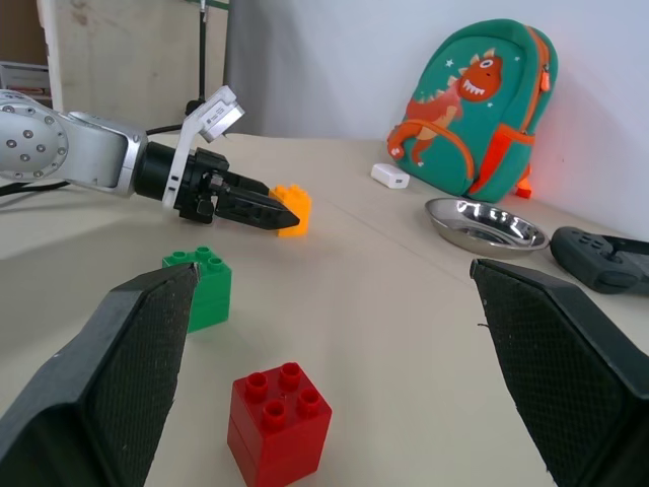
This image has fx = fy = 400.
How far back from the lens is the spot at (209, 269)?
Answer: 246 mm
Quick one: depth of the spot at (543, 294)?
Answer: 74 mm
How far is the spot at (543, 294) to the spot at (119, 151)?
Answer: 336 mm
